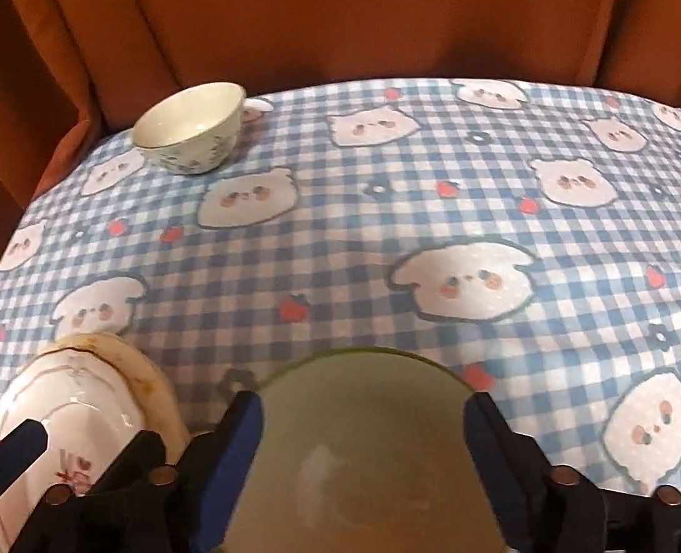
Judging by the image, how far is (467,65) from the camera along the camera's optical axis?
456 millimetres

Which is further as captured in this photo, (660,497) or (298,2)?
(298,2)

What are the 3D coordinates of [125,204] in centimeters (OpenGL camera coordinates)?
(-24.6, 8.5, -38.5)

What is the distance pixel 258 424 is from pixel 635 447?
0.258 metres

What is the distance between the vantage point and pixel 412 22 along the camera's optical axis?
40.5 cm

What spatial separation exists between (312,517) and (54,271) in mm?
378

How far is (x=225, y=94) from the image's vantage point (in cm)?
37.6

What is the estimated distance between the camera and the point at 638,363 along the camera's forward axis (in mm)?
226

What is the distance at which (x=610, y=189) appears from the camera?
33.6 centimetres

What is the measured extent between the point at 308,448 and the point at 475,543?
8.5 centimetres

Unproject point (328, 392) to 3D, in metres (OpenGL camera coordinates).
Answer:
(-0.005, -0.050, -0.160)

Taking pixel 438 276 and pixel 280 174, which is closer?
pixel 438 276

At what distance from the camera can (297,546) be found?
136mm

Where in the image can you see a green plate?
[365, 504]

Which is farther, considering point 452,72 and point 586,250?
point 452,72

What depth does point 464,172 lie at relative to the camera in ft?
1.175

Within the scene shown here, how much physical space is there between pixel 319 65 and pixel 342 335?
1.231 feet

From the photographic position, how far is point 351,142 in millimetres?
398
